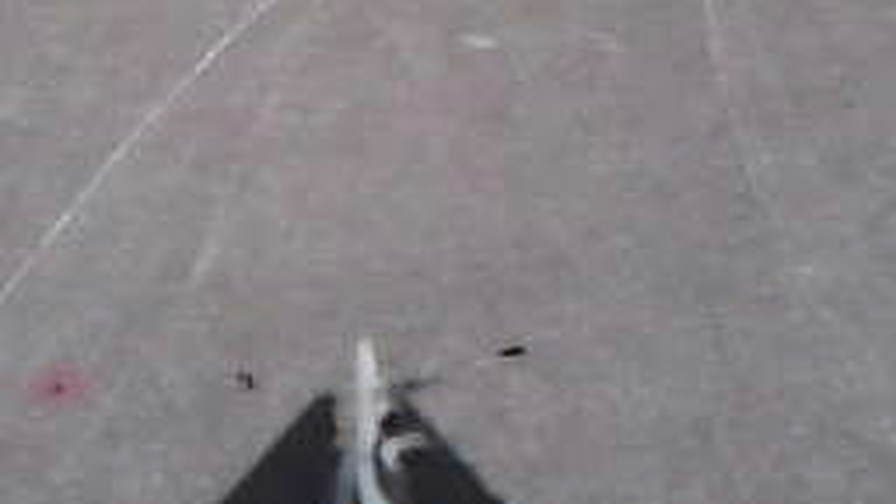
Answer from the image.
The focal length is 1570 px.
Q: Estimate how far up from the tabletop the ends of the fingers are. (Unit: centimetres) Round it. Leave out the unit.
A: 11
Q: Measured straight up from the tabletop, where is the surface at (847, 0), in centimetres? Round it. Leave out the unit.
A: 0
